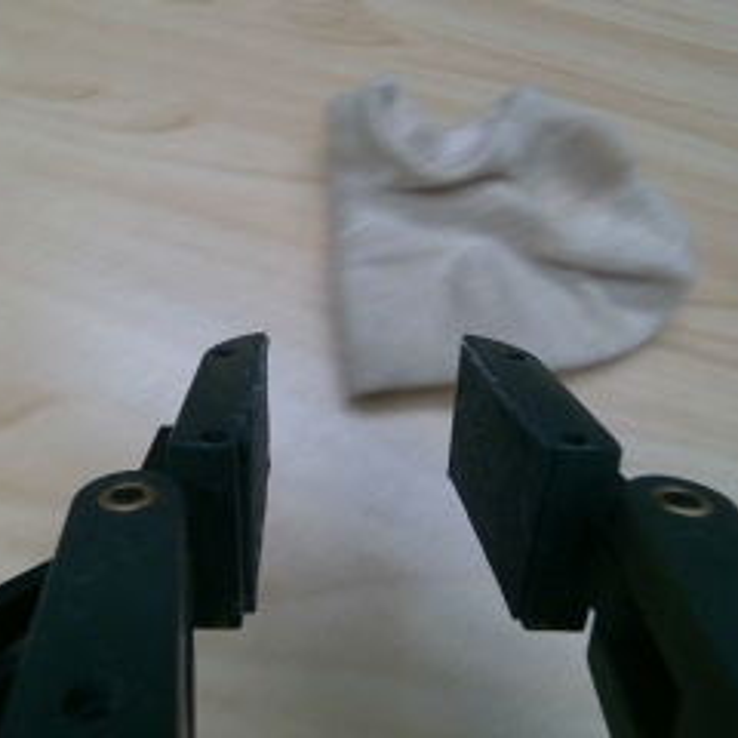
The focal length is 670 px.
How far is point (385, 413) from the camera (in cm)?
15.5
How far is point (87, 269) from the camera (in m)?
0.175
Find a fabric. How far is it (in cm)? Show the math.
Position in the image: (511, 241)
Endpoints: (335, 242), (665, 203)
Size in pixels = √((665 − 335)² + (242 − 203)²) = 332 px
Real size ≈ 8.1 cm
Depth = focal length × real size ÷ size in pixels = 670 × 8.1 ÷ 332 = 16.3 cm
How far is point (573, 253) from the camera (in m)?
0.162
